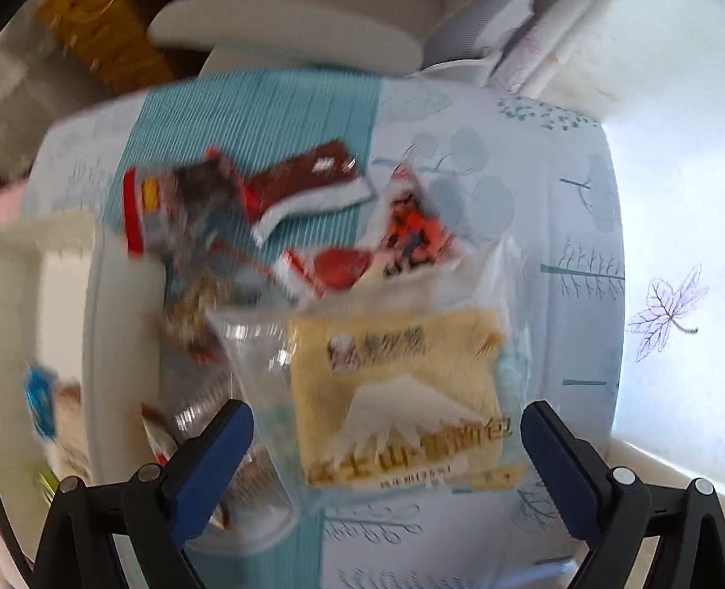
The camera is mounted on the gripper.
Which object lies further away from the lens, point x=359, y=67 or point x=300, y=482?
The farther one is point x=359, y=67.

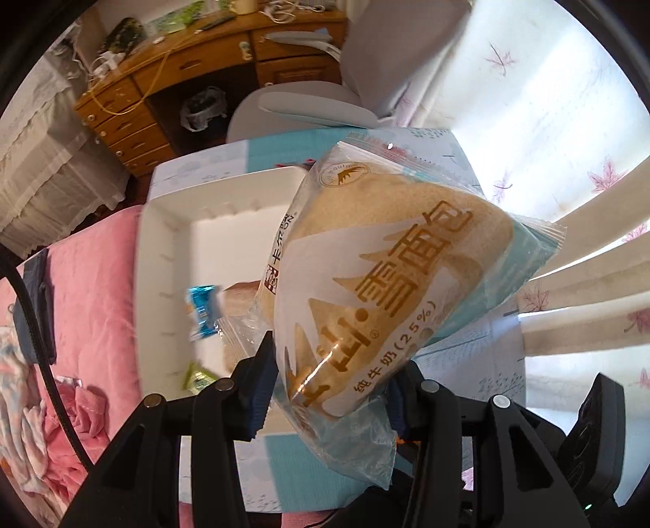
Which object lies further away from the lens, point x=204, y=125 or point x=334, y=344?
The farther one is point x=204, y=125.

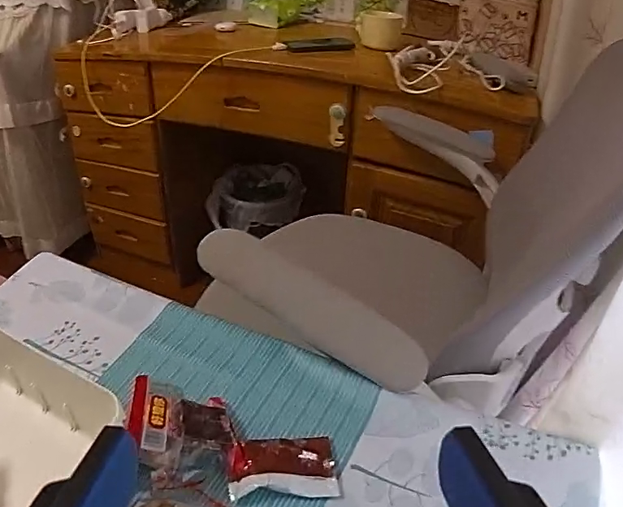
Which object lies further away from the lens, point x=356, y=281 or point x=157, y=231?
The farther one is point x=157, y=231.

